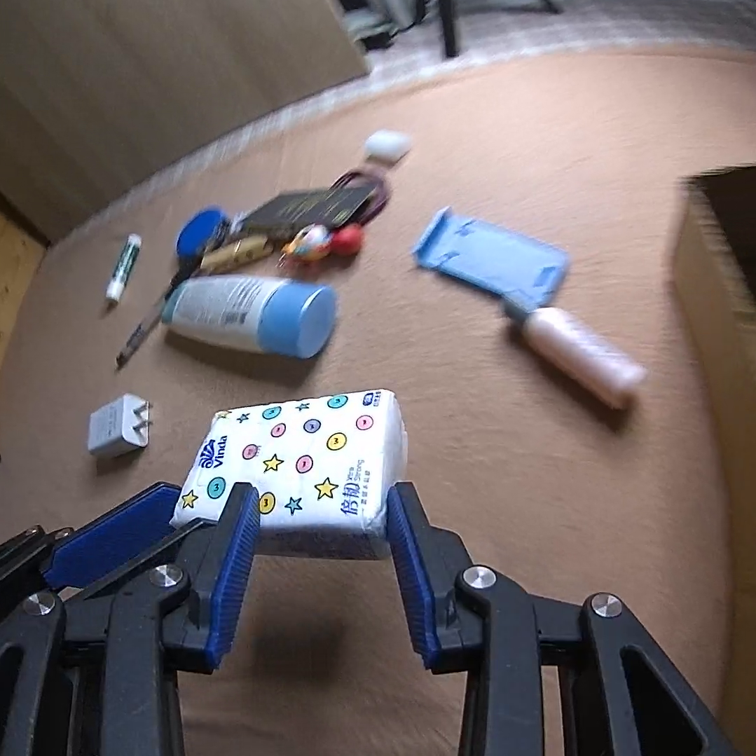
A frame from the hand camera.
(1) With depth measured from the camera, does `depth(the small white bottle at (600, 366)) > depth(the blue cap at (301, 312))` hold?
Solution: no
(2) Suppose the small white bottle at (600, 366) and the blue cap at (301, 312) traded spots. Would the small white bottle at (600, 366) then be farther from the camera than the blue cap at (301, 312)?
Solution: yes
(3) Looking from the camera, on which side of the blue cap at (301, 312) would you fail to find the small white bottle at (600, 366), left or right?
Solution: left
